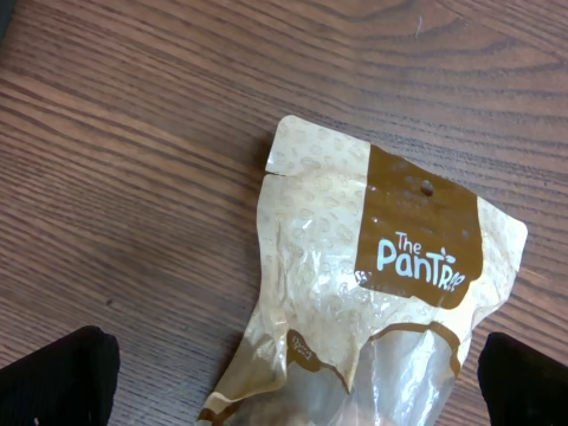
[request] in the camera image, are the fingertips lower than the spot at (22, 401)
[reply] no
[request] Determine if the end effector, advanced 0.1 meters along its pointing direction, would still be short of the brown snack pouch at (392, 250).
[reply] no
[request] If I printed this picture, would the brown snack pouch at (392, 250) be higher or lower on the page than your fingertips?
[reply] higher
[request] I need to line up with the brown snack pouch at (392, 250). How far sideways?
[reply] right 41 millimeters
